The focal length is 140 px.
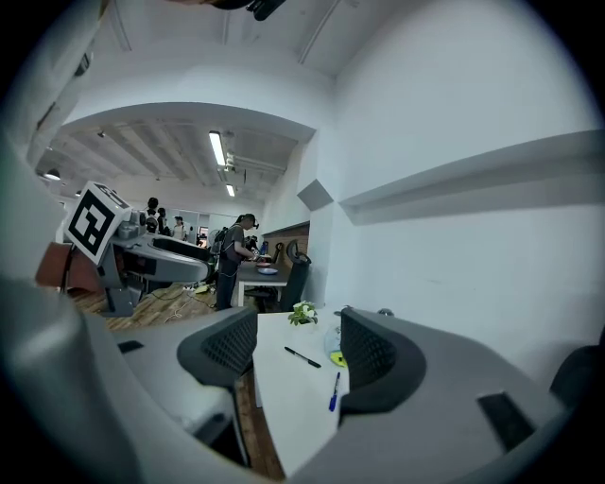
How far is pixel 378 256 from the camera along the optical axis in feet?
2.57

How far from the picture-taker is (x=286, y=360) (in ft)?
1.26

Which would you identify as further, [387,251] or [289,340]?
[387,251]

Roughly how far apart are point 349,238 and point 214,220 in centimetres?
439.4

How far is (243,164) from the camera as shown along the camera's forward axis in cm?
269.7

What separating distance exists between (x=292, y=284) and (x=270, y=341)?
61.5cm

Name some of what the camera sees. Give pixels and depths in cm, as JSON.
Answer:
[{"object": "black pen", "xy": [308, 360], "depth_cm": 38.7}]

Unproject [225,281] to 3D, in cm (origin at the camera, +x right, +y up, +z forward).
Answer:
(-104.9, -57.5, 173.8)

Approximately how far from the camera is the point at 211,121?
927 millimetres

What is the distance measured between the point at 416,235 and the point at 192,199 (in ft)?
17.56

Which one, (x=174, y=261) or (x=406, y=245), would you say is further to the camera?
(x=406, y=245)

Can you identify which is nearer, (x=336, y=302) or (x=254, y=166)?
(x=336, y=302)

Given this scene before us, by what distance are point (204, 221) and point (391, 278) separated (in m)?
4.92

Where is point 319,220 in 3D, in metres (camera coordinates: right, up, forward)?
(0.129, 0.148, 1.169)

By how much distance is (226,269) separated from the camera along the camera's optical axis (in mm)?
1764

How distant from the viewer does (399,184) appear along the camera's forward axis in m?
0.57

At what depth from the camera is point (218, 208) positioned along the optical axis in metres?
4.11

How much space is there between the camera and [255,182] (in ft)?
13.42
